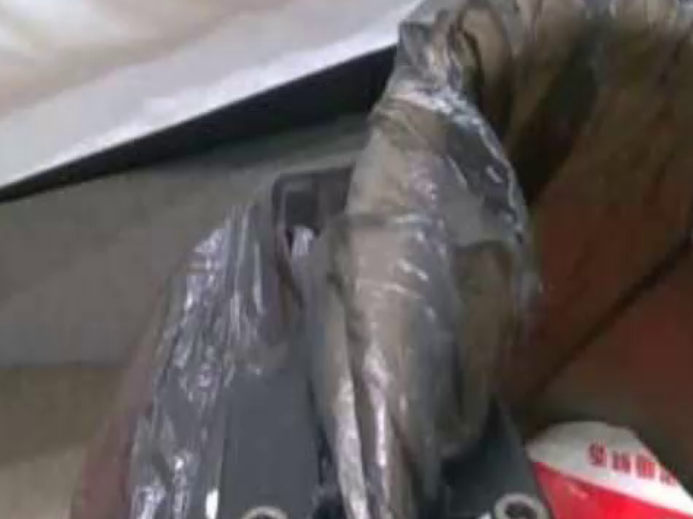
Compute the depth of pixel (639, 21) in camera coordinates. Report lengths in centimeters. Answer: 18.4 centimeters
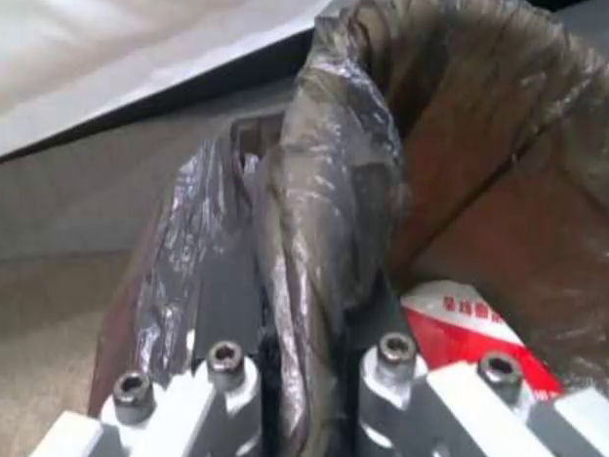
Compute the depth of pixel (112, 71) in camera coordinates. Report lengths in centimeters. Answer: 30.7 centimeters
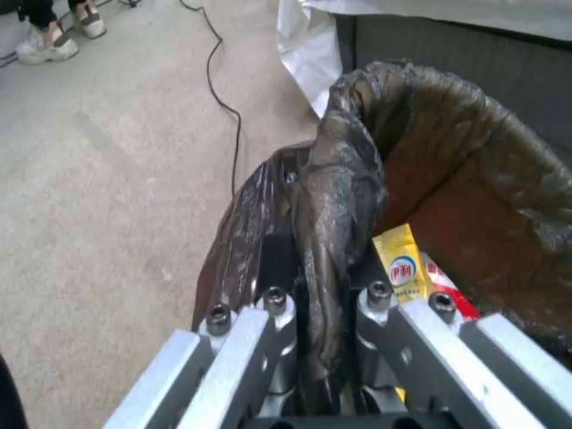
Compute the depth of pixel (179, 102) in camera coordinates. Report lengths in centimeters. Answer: 101.3 centimeters
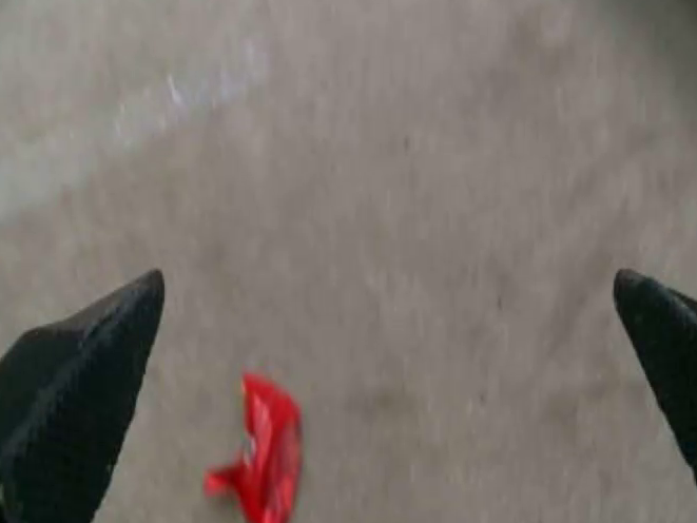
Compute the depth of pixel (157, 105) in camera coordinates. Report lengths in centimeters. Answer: 46.4 centimeters
